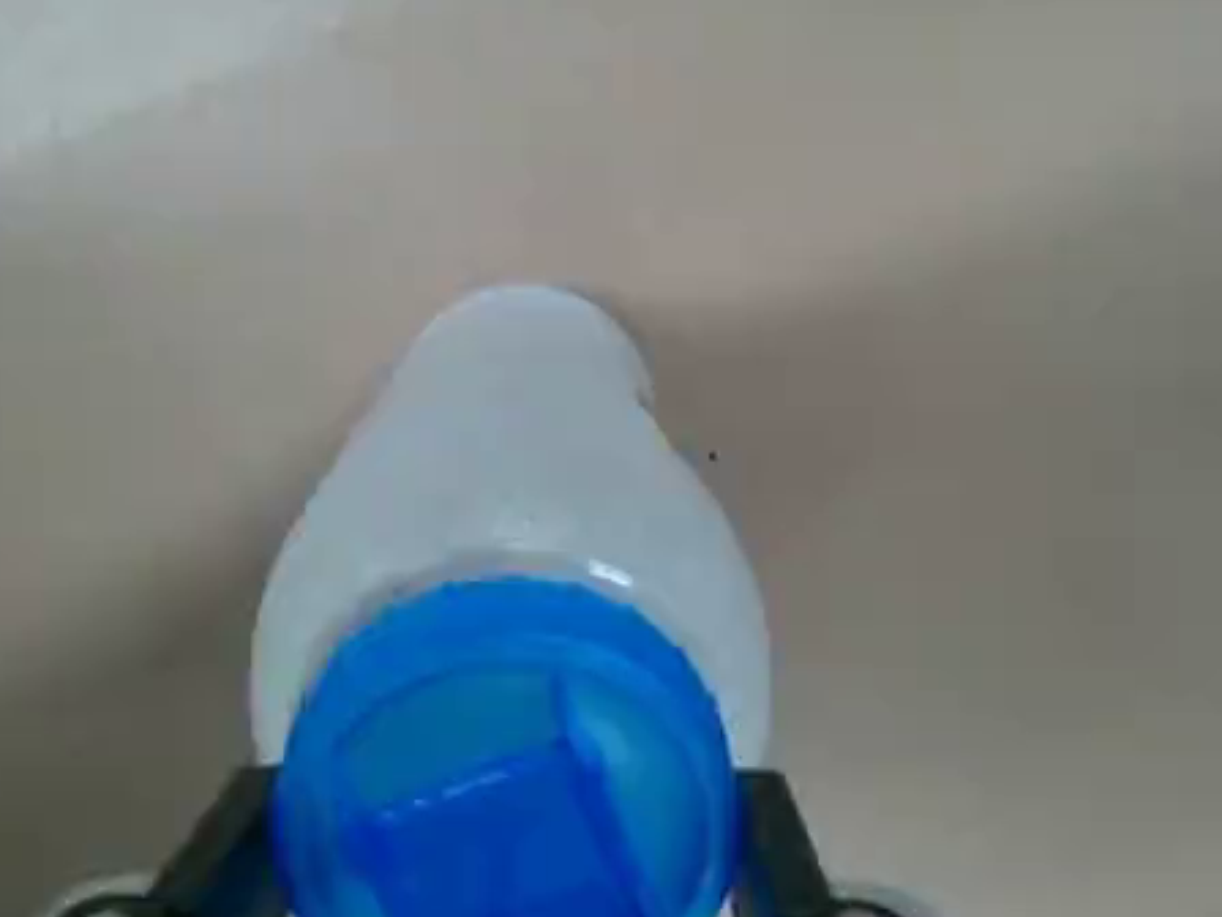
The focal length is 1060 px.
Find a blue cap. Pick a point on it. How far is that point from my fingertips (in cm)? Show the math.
Where the fingertips would meet: at (516, 809), depth ≈ 15.6 cm
Blue cap: at (503, 803), depth ≈ 13.1 cm
Forward = object depth − fingertip depth = 13.1 − 15.6 = -2.5 cm
Right of the fingertips ≈ 0.0 cm
Down from the fingertips ≈ -0.9 cm
Total distance = √(forward² + right² + down²) = √((-2.5)² + 0.0² + (-0.9)²) = 2.7 cm
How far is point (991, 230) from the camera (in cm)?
36.8
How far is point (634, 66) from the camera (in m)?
0.350
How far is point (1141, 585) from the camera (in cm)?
40.5
